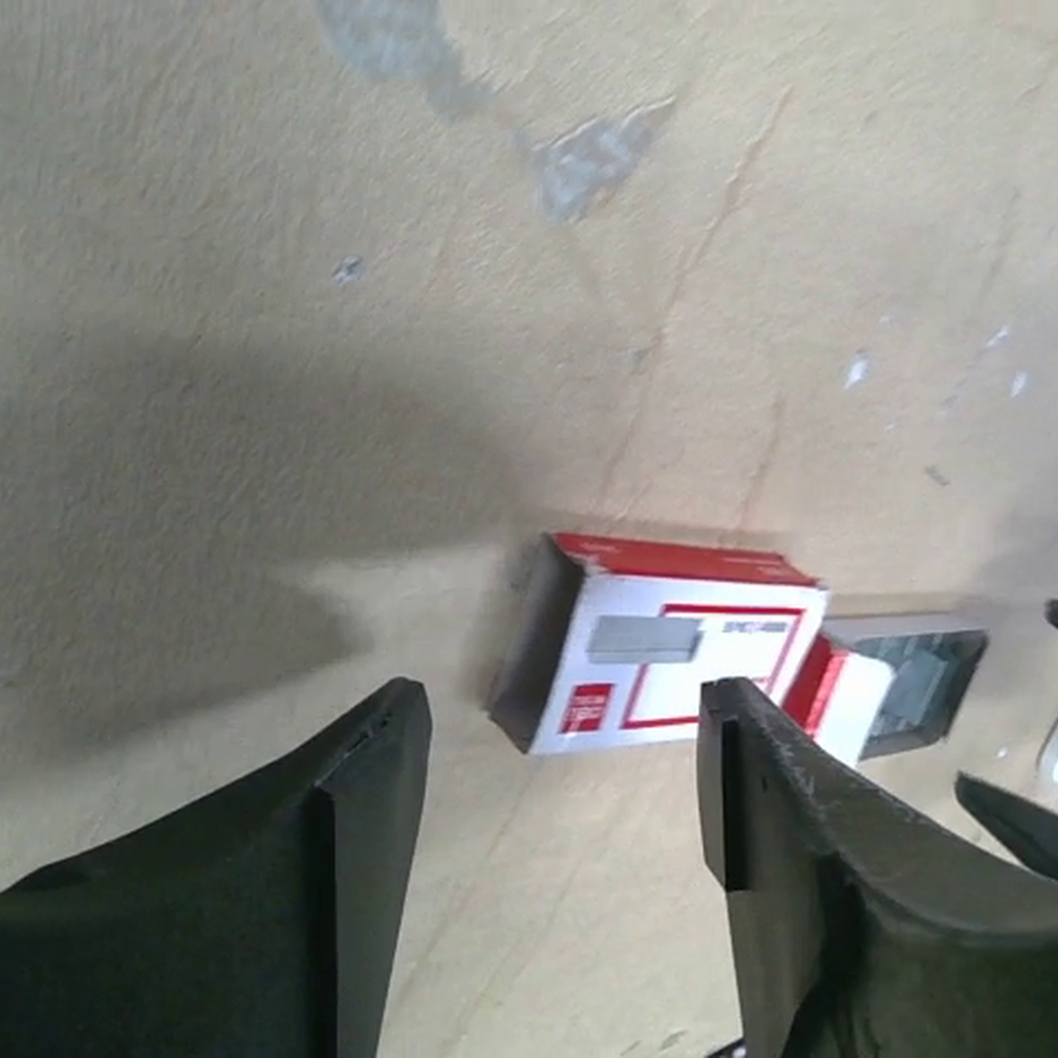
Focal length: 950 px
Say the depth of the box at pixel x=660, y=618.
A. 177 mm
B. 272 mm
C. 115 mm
A.

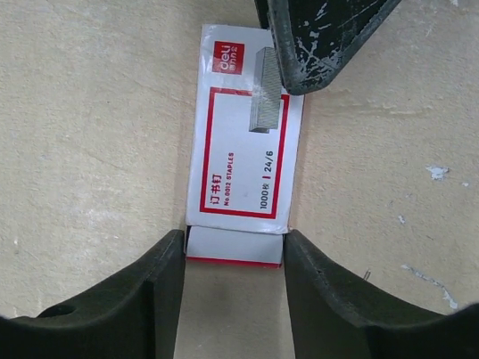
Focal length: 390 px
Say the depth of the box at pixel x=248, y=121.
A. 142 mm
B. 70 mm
A.

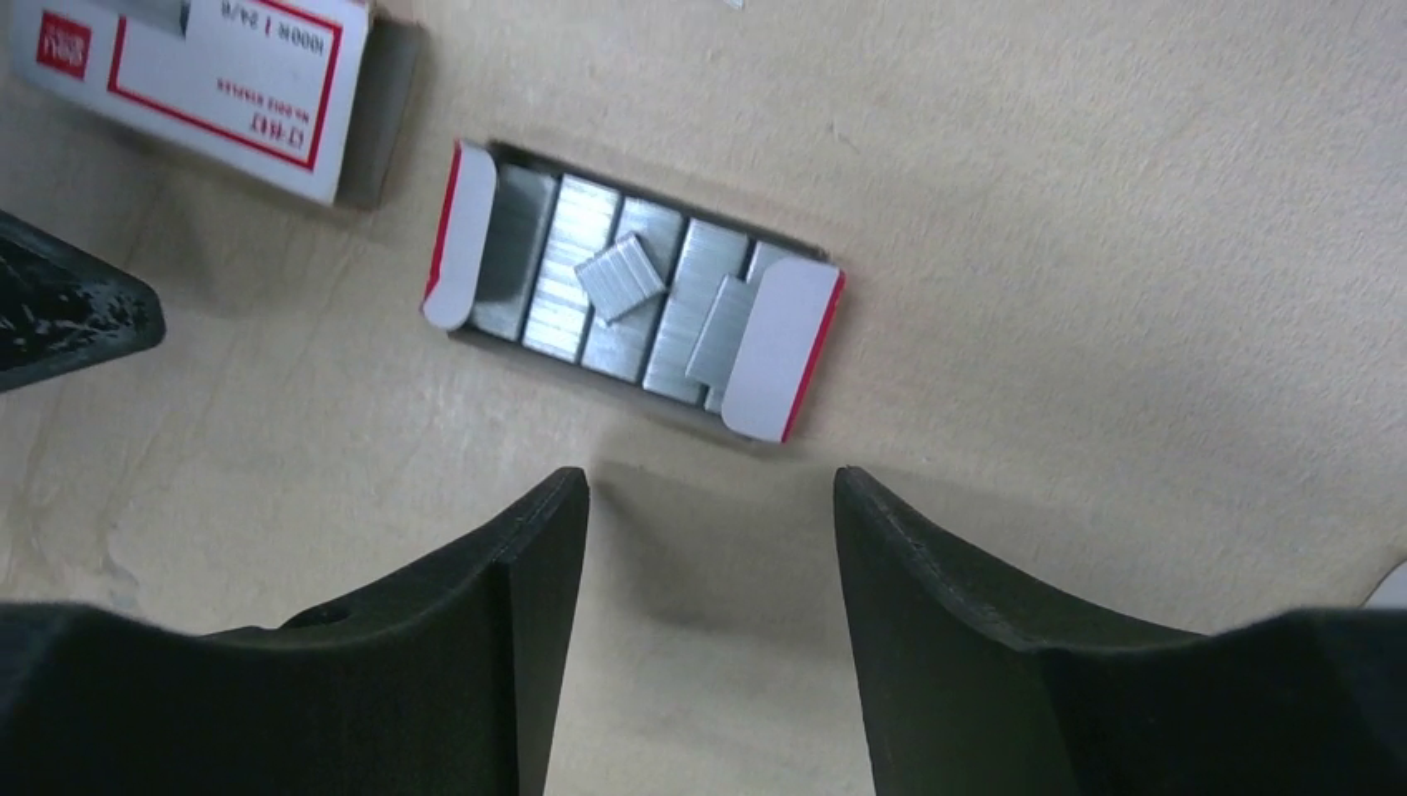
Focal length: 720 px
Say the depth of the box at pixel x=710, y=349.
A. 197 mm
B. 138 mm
B.

